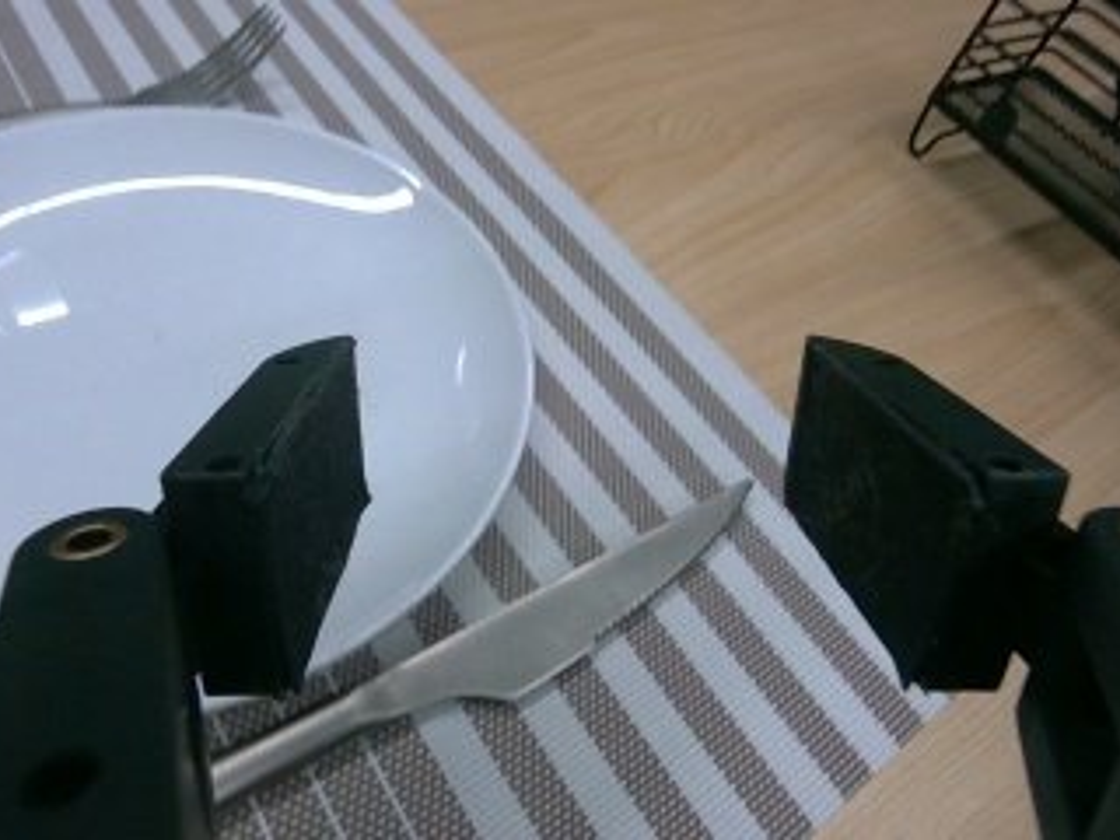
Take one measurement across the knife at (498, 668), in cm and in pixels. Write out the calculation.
True size ~ 2.0 cm
Edges: (474, 623), (513, 697)
Apparent size = sqrt((513 - 474)**2 + (697 - 623)**2) = 84 px
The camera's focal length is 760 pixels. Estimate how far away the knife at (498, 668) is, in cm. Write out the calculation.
Depth = focal length * true size / apparent size = 760 * 2.0 / 84 = 18.1 cm
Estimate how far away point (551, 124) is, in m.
0.322
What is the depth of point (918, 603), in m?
0.082
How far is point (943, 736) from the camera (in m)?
0.199
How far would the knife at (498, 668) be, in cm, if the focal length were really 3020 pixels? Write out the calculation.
Depth = focal length * true size / apparent size = 3020 * 2.0 / 84 = 71.9 cm
